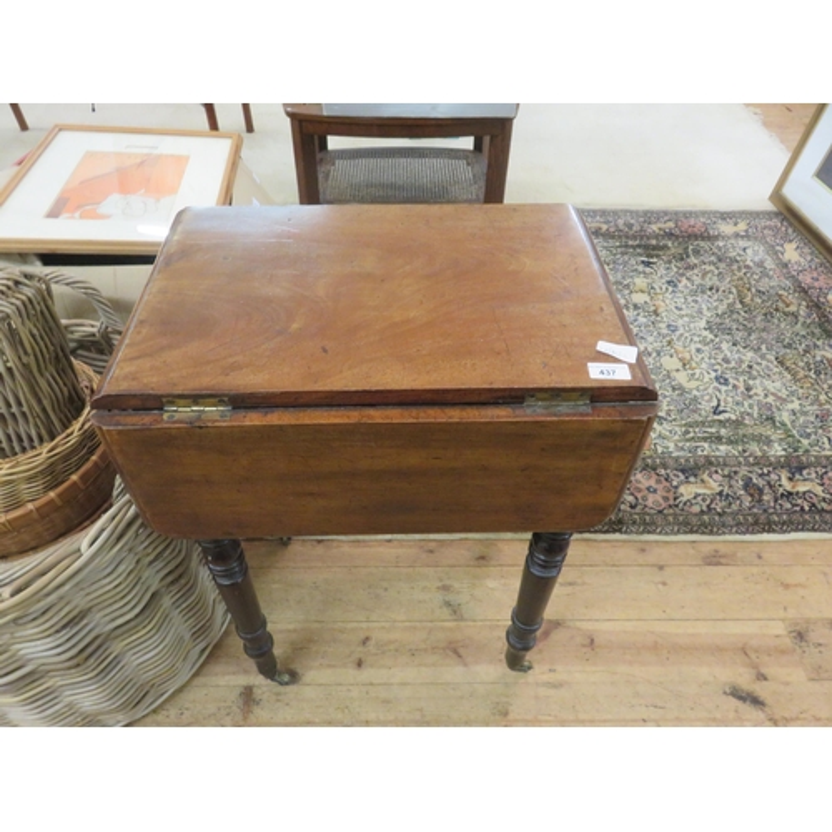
### what's the gap in depth from point (195, 233) to point (436, 713)
In inches, please. Just the number.
8.8

### What's the distance from my viewpoint to the wooden desk at (373, 385), in inches? Just the number.
30.1

### Estimate depth: the table hinge plate at (558, 401). In inches, please. Just the number.
30.4

### Guess how far point (160, 634) is from the lens. In inches, please. Just the number.
41.0

### Estimate depth: point (568, 403). In inches, please. Just the number.
30.4

### how far is the table hinge plate at (558, 401) from point (160, 634) in real life
In inches, please. Just the number.
23.1

